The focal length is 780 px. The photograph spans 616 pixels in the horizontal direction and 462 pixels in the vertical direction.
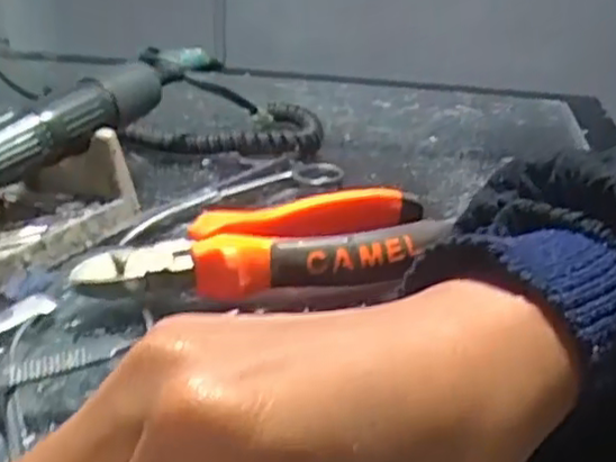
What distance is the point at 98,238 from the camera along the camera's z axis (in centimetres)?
33.7

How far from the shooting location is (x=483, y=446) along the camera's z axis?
0.518 ft

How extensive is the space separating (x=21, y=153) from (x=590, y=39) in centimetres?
91.6

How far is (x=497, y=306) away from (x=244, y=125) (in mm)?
324

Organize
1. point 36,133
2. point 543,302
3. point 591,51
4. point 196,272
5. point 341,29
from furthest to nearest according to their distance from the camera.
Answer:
1. point 591,51
2. point 341,29
3. point 36,133
4. point 196,272
5. point 543,302

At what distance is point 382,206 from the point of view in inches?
13.73

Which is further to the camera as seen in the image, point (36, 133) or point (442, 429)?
point (36, 133)

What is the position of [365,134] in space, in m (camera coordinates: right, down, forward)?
(0.037, -0.062, 0.502)

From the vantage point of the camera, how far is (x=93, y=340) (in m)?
0.277

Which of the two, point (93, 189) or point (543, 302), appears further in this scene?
point (93, 189)

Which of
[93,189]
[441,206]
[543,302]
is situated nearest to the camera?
[543,302]

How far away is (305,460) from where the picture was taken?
0.434ft

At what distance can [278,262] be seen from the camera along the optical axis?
0.965ft

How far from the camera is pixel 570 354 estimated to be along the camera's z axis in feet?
0.581

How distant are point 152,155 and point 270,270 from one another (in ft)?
0.572

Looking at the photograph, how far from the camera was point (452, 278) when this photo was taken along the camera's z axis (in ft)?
0.653

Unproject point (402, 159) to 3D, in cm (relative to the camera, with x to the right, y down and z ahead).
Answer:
(5.4, -4.1, 45.3)

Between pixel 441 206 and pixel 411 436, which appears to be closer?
pixel 411 436

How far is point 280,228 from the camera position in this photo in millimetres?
322

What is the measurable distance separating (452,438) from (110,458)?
0.065 m

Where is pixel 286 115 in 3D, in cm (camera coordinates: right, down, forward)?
(-1.4, -7.3, 49.3)

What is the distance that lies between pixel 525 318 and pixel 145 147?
0.307 metres

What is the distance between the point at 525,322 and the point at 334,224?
16.1cm
